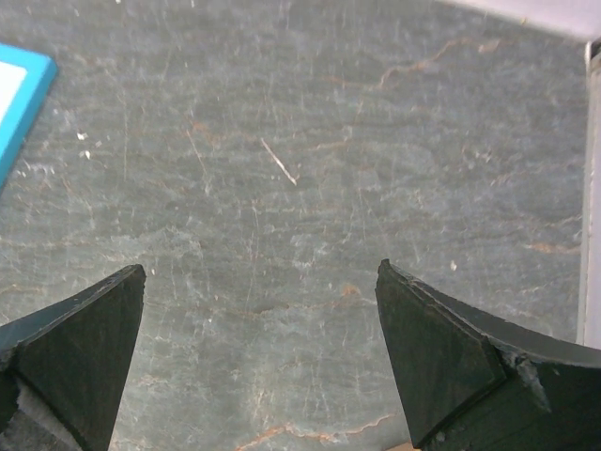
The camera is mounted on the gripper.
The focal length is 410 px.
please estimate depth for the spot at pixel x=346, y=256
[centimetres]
45.7 cm.
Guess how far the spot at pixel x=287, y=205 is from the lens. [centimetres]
46.4 cm.
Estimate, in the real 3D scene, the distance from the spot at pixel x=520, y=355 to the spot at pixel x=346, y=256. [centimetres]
38.7 cm.
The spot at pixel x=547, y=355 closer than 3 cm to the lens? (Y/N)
N.
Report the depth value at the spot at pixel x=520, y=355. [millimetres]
70 mm.
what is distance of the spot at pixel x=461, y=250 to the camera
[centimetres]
48.1 cm.
